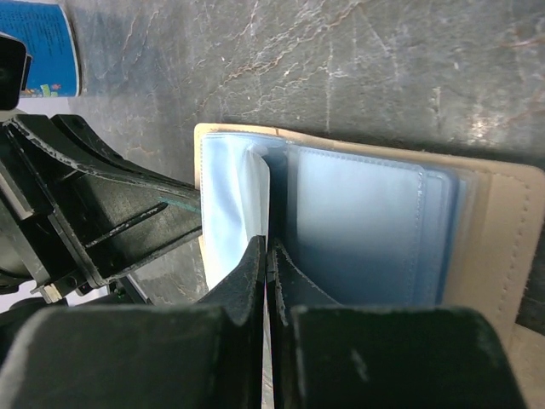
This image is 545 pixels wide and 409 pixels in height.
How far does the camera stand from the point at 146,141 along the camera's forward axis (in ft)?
0.94

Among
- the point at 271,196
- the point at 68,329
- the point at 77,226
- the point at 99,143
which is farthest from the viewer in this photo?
the point at 99,143

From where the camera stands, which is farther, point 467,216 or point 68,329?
point 467,216

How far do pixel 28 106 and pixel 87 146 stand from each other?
0.46 metres

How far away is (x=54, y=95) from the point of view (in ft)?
1.40

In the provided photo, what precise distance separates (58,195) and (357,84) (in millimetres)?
161

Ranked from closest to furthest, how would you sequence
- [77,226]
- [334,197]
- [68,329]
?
[68,329] → [334,197] → [77,226]

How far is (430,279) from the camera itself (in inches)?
4.16

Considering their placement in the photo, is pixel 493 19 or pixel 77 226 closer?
pixel 493 19

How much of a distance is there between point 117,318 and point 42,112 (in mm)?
648

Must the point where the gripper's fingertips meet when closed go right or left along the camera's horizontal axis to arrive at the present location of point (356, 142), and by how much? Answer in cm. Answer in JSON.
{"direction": "right", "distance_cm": 3.3}

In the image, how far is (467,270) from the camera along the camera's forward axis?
97 millimetres

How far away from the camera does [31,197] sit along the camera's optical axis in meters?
0.17

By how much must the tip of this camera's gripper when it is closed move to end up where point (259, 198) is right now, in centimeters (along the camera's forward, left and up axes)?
(1.0, 0.3, 2.1)

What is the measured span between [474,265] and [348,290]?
5.0 cm

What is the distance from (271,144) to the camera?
151 millimetres

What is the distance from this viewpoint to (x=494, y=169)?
88 millimetres

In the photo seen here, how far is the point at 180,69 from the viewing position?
213mm

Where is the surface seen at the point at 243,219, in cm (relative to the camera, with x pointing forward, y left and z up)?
(17.2, 1.4, -0.7)

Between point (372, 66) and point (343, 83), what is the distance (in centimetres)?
1.3

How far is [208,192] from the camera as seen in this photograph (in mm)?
181

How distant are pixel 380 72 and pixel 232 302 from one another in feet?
0.28

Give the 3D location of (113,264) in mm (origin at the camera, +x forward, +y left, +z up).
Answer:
(190, 90, -34)

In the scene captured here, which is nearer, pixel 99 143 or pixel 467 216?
pixel 467 216

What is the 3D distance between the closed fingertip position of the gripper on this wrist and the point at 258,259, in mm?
34

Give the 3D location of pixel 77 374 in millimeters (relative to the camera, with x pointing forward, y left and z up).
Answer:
(30, 18, -16)

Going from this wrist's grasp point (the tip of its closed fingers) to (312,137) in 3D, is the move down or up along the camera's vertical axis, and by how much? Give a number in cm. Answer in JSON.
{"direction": "up", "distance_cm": 4.5}
